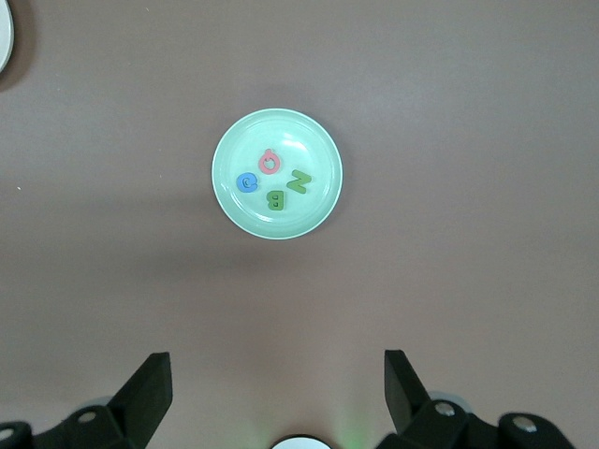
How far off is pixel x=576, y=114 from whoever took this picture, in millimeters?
~541 mm.
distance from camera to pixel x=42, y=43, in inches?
~21.1 in.
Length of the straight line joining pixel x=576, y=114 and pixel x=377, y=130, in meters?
~0.299 m.
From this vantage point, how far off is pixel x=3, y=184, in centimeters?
~58.7 cm.
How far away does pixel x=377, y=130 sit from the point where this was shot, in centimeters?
~55.5 cm.
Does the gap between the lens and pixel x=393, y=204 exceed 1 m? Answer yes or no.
No.
